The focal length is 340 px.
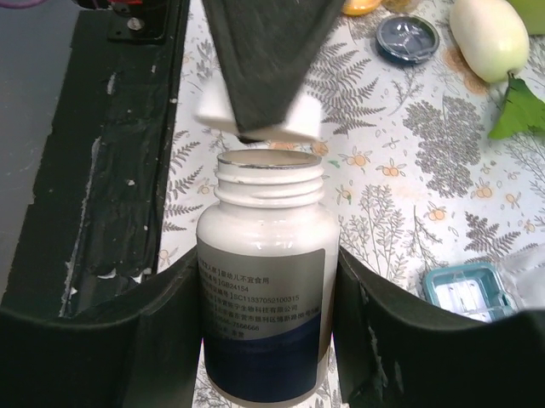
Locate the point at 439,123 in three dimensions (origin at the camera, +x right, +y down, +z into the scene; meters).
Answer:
(0.185, -0.093, 0.369)

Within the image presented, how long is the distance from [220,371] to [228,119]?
0.275 ft

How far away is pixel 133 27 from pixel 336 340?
43.6cm

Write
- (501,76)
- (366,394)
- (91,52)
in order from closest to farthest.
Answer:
(366,394) → (501,76) → (91,52)

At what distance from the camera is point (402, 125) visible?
36.7cm

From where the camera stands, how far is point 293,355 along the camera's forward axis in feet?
0.355

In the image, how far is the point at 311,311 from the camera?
4.20 inches

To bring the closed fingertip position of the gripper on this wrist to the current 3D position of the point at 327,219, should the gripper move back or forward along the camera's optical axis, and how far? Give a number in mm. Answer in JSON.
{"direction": "back", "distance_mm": 41}

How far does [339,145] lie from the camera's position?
1.164 feet

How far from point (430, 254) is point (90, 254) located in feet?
1.036

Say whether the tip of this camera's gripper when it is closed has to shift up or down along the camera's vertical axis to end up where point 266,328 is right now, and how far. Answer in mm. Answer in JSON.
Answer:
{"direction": "down", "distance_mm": 18}

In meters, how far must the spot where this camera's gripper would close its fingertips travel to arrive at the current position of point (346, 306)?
0.049

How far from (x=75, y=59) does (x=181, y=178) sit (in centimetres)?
21.1

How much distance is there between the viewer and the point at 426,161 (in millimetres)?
350

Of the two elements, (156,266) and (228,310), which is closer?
(228,310)

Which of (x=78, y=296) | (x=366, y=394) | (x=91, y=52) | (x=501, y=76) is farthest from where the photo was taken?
(x=91, y=52)

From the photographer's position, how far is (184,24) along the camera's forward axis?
418 millimetres

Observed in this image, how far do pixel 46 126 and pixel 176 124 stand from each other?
0.140 m

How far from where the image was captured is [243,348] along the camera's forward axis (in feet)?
0.350

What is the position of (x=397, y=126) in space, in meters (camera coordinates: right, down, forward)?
(0.137, -0.090, 0.366)

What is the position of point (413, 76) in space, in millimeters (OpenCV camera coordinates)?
(166, -155, 393)

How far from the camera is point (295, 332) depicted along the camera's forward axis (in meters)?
0.106

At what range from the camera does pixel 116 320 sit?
0.217 feet

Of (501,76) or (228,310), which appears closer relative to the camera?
(228,310)

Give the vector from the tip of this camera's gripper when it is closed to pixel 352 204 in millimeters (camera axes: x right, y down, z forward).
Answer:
(79, -22, 180)

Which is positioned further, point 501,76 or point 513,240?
point 501,76

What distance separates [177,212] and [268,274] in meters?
0.242
